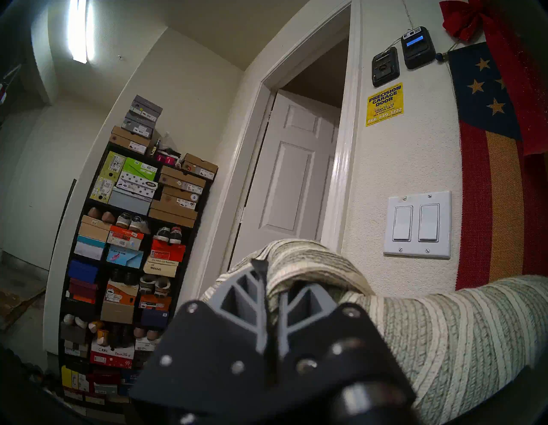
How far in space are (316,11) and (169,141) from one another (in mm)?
1359

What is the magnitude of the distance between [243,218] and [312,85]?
3.449 feet

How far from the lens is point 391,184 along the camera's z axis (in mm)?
411

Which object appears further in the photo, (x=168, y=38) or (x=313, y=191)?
(x=168, y=38)

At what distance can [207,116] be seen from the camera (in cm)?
177.7

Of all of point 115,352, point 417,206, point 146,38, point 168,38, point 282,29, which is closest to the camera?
point 417,206

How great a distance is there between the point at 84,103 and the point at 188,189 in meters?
3.622

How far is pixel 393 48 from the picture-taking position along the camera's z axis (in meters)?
0.487

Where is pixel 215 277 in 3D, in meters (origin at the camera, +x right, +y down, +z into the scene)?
(-0.316, 0.369, 1.149)

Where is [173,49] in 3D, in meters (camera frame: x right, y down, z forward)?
(-0.923, -1.512, 1.685)

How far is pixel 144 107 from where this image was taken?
1285 millimetres

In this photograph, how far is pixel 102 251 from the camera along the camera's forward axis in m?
1.102

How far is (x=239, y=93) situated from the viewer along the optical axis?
72.63 inches

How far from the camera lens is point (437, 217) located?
315 millimetres

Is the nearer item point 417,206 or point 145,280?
point 417,206

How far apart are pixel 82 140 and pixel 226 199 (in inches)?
141.63

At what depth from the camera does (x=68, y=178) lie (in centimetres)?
280.3

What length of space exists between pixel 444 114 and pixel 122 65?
3382 millimetres

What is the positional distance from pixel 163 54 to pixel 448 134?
223.9 cm

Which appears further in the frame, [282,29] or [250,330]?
[282,29]

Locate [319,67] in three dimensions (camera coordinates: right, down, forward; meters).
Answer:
(0.301, -0.923, 1.248)

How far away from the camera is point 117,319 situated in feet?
3.620

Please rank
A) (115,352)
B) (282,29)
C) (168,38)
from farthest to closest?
1. (168,38)
2. (282,29)
3. (115,352)
